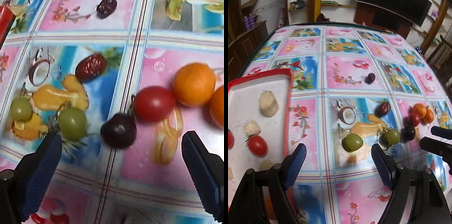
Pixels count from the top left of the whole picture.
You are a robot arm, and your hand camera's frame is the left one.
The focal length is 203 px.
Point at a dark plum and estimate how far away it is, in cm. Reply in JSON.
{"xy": [119, 130], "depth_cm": 14.6}
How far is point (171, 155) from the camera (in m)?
0.149
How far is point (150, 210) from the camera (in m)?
0.135
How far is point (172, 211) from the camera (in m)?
0.130
